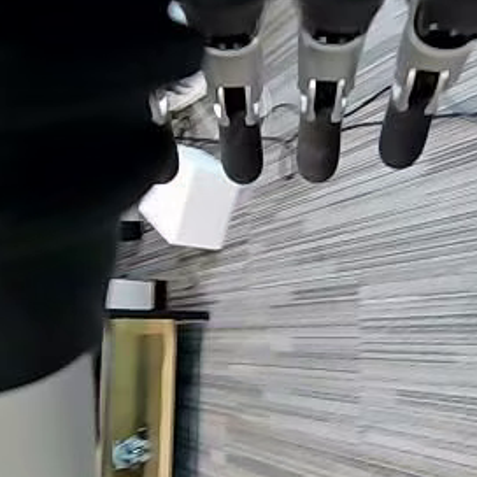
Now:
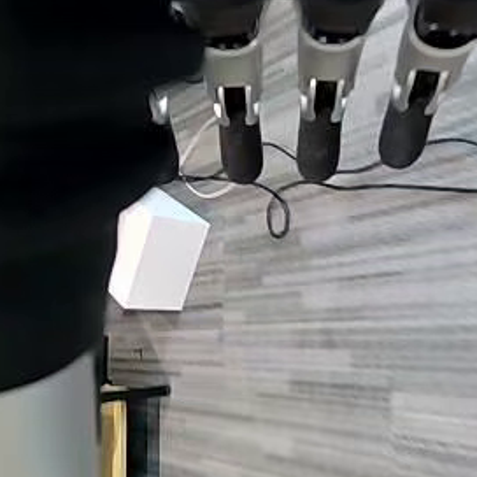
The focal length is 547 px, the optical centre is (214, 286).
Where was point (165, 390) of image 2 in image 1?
[205, 316]
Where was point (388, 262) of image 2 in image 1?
[360, 187]
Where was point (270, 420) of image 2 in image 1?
[278, 325]
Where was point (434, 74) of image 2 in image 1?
on the gripper
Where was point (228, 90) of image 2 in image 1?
on the gripper
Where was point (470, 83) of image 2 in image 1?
hidden
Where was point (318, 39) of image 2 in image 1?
on the gripper
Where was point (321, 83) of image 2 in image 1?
on the gripper
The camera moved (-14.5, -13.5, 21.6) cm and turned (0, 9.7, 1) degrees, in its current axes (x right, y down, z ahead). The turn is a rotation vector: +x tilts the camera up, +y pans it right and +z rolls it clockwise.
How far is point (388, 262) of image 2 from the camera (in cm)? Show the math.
In image 1: (360, 187)
Lens distortion: small
Corrected for the turn = (360, 187) rotated by (0, -9.7, -1) degrees = (263, 188)
Disparity in x = 263 - 388 = -125 px
Pixels from centre = 263 - 214 = 49 px
Depth = (focal length × move right - pixels from centre × move ahead) / disparity = (547 × (-14.5) - 49 × 21.6) / (-125) = (-7931.5 - 1058.4) / (-125) = -8989.9 / (-125) = 71.9 cm
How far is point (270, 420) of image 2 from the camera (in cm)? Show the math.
In image 1: (278, 325)
Lens distortion: small
Corrected for the turn = (278, 325) rotated by (0, -9.7, -1) degrees = (186, 324)
Disparity in y = 324 - 420 = -96 px
Pixels from centre = 324 - 286 = 38 px
Depth = (focal length × move down - pixels from centre × move ahead) / disparity = (547 × (-13.5) - 38 × 21.6) / (-96) = (-7384.5 - 820.8) / (-96) = -8205.3 / (-96) = 85.5 cm
